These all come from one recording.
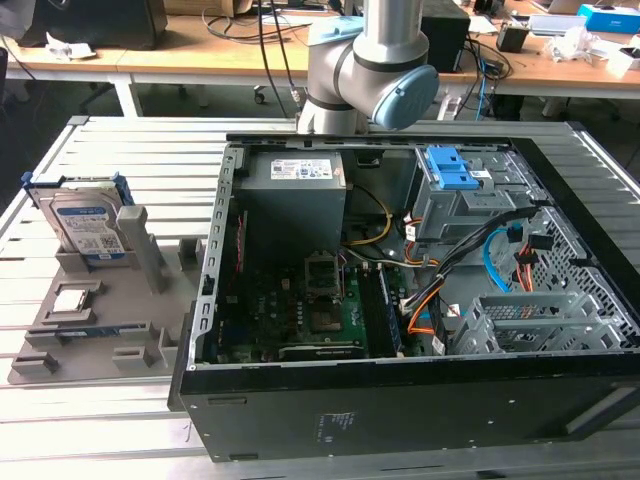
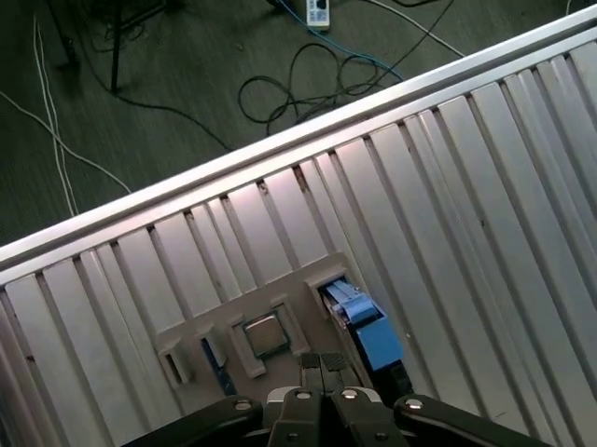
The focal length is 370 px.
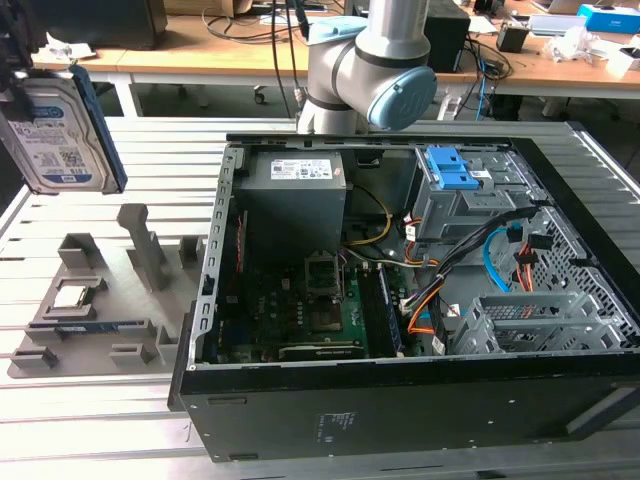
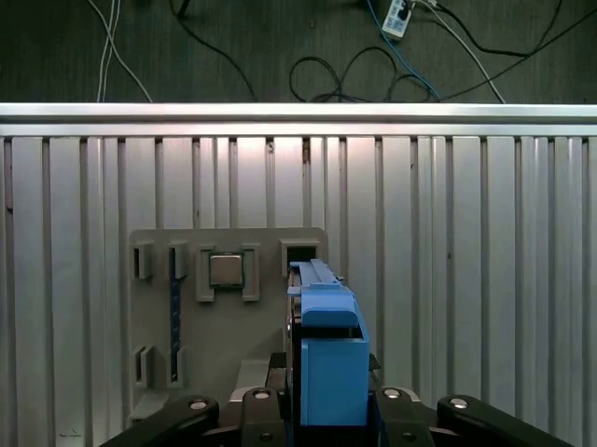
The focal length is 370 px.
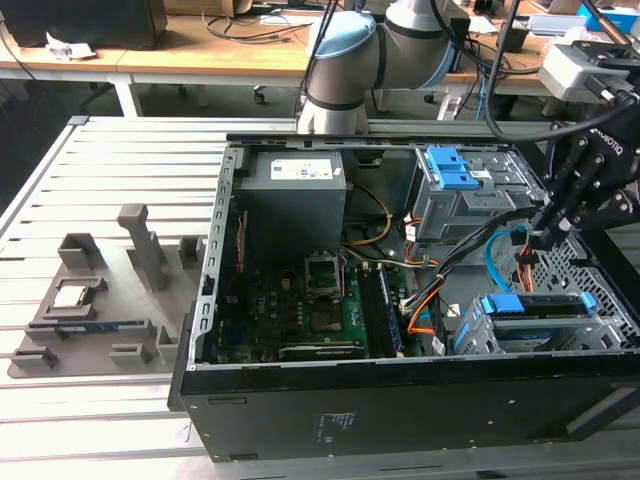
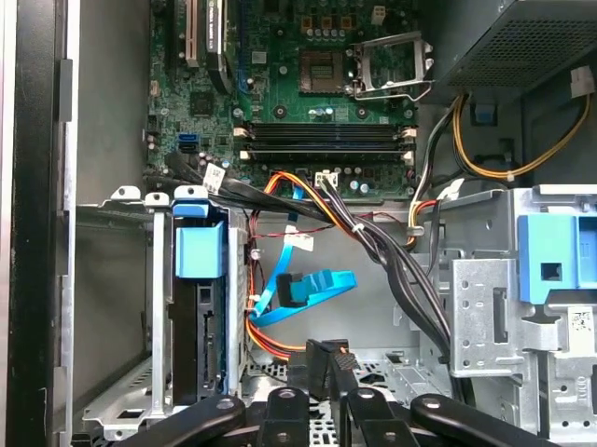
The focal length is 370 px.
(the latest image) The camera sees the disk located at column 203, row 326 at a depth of 19.6 cm.
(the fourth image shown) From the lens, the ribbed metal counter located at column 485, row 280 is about 42.0 cm away.
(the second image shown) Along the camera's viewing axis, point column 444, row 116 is 39.1 cm out.
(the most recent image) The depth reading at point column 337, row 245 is 35.3 cm.
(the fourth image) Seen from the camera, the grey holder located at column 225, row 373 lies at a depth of 39.7 cm.
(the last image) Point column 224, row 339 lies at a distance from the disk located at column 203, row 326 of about 1.7 cm.
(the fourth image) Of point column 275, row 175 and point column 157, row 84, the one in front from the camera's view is point column 275, row 175.
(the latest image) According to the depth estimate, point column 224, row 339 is 20.6 cm from the camera.
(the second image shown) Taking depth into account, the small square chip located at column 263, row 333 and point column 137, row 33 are 124.1 cm apart.
